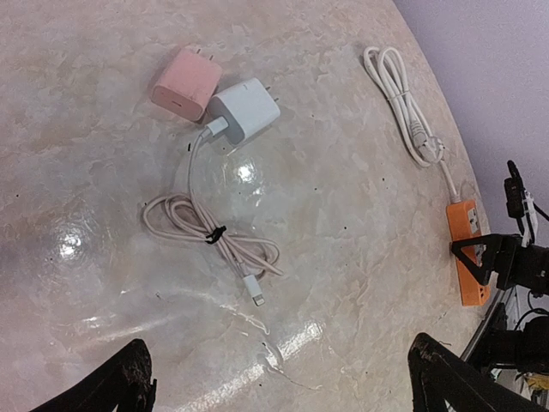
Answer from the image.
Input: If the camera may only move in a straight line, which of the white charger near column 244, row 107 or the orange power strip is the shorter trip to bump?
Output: The white charger
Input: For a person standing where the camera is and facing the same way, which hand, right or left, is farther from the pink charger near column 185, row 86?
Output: Right
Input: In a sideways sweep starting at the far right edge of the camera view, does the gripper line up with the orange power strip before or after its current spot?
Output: Before
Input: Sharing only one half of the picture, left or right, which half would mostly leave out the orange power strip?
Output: Left
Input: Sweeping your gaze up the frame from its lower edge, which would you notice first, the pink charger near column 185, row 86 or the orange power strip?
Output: The orange power strip
